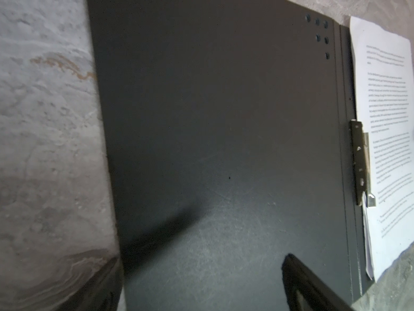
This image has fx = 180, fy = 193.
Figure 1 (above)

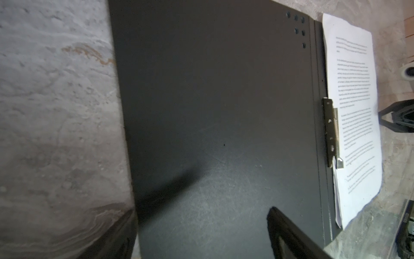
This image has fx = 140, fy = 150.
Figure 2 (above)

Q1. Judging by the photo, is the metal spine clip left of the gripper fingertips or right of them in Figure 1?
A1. Right

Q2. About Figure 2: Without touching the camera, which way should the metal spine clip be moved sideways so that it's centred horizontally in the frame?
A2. Left

